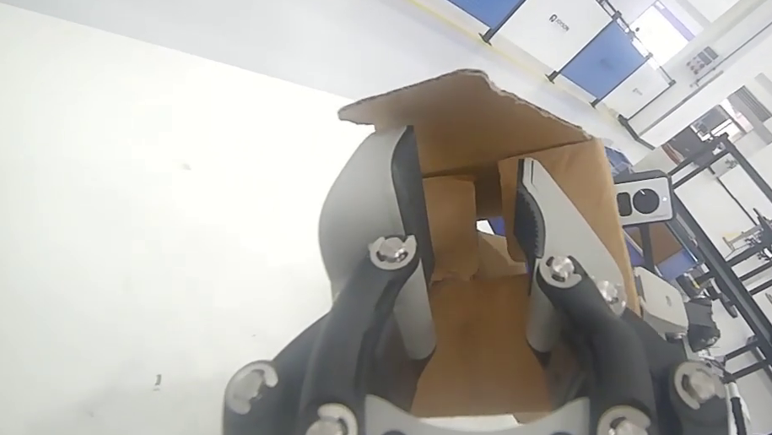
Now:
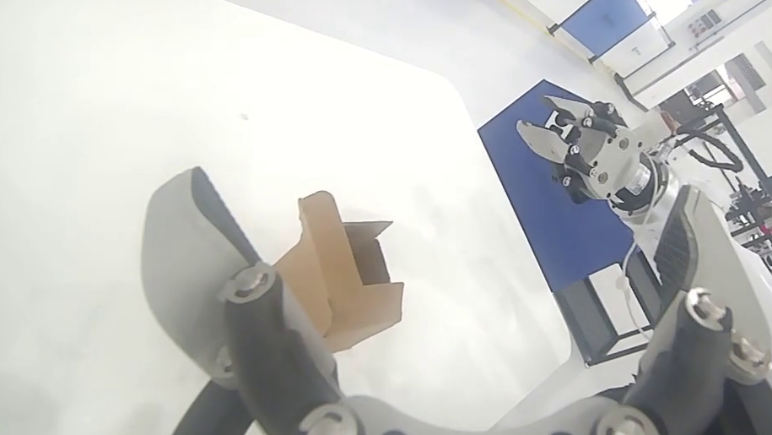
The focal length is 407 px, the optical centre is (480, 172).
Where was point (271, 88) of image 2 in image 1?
[223, 134]
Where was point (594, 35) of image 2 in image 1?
[593, 79]
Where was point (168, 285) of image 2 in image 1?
moved
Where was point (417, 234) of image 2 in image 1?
hidden
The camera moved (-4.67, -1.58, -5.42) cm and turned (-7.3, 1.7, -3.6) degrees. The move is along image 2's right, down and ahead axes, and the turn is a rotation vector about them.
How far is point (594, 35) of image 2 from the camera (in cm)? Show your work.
Match in image 1: (593, 79)
Lens distortion: small
Without the rotation = (593, 79) rotated by (7.3, -1.7, 3.6) degrees = (591, 31)
Parallax in y = 31 - 35 = -4 px, too small to triangulate
Depth ≈ 528.5 cm
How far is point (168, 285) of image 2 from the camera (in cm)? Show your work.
Match in image 1: it moved, so can't triangulate
Depth ≈ 7.3 cm
